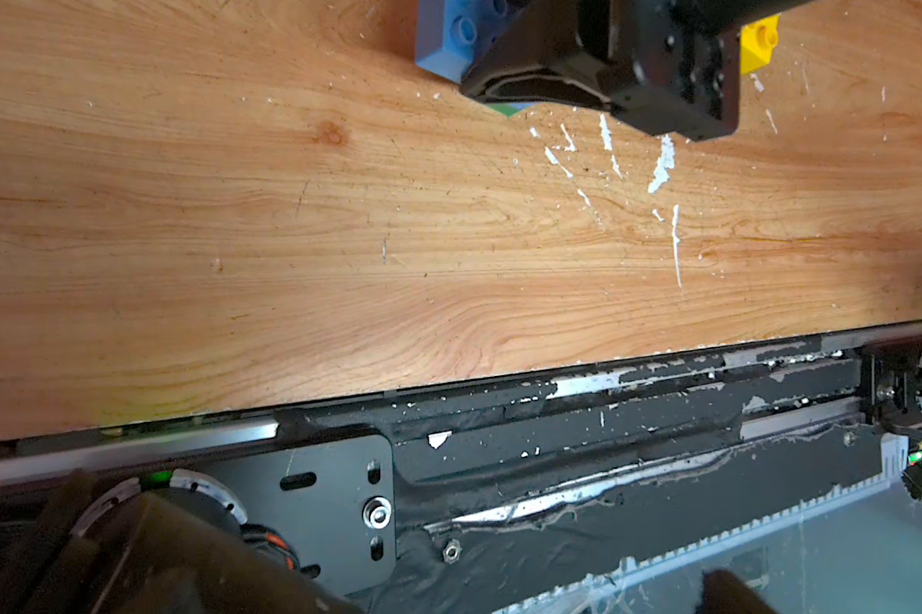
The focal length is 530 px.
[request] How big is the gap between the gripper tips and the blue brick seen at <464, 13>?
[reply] 21 cm
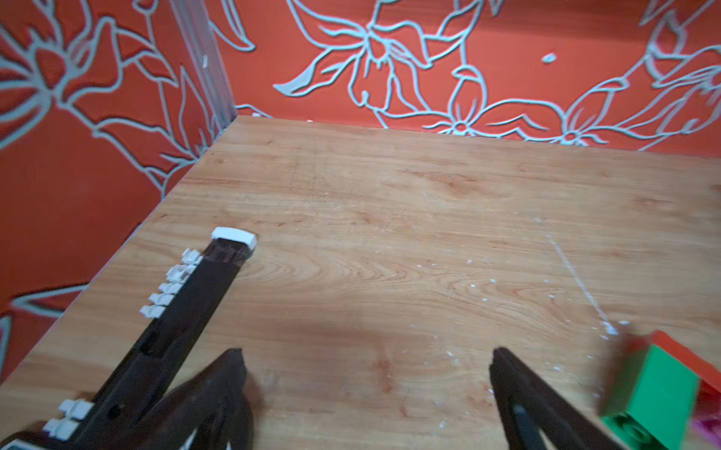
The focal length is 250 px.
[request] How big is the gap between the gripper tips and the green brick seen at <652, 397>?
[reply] 26 cm
